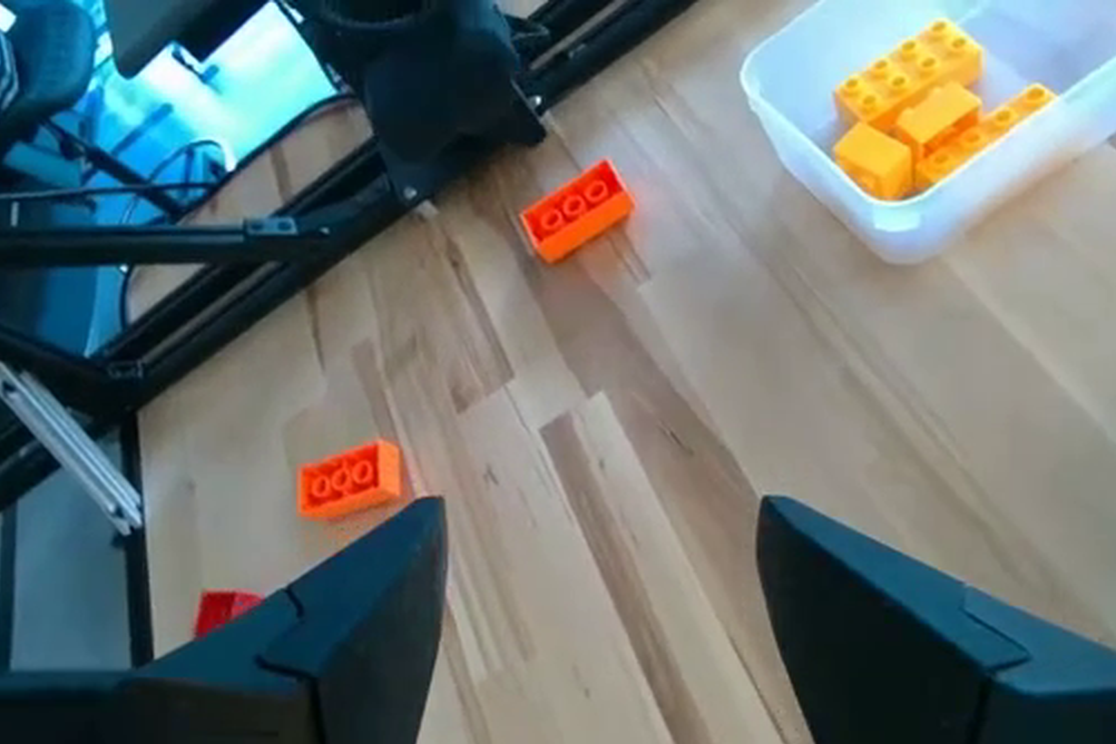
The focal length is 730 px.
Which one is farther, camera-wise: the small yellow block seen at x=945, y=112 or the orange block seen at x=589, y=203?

orange block

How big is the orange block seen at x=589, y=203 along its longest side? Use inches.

2.6

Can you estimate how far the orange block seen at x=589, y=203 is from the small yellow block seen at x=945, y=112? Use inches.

7.7

